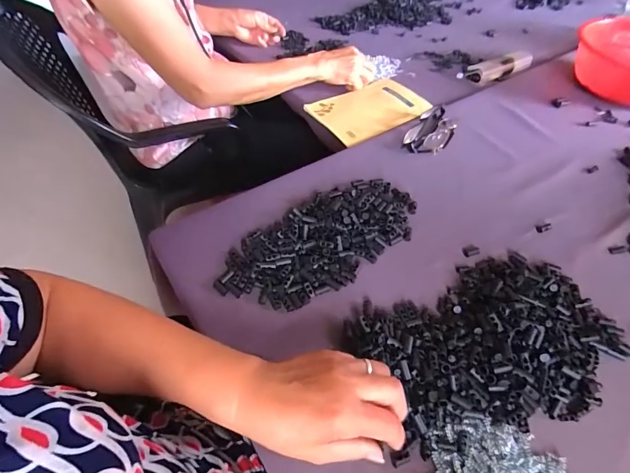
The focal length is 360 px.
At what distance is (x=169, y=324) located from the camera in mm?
329

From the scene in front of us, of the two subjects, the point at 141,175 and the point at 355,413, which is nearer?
the point at 355,413

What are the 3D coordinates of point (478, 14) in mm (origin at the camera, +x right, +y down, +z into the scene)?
(471, -640, 1036)

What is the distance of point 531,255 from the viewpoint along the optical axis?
18.15 inches

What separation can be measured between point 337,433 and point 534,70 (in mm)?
872

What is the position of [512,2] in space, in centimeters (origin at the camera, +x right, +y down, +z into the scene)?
(63.4, -74.9, 115.3)

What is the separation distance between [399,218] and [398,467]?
0.923 ft

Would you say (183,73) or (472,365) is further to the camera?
(183,73)

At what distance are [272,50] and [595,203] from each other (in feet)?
2.42

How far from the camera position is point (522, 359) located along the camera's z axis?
13.37 inches

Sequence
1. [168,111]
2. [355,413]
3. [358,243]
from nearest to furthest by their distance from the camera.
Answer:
1. [355,413]
2. [358,243]
3. [168,111]

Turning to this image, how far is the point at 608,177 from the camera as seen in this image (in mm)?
560

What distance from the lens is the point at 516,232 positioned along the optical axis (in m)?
0.48

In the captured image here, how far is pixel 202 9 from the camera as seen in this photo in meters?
0.84

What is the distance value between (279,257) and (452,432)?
24.6 cm

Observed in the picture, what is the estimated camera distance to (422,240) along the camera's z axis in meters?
0.47

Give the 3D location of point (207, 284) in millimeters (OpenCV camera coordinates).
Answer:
(-124, 55, 412)

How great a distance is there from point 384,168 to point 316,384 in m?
0.37

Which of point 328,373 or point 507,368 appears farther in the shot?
point 507,368

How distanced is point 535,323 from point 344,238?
0.724 feet

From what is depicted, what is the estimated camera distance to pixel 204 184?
2.753 feet

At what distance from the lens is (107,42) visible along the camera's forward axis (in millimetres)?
601

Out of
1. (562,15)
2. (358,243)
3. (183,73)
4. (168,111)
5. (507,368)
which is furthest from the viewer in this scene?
(562,15)
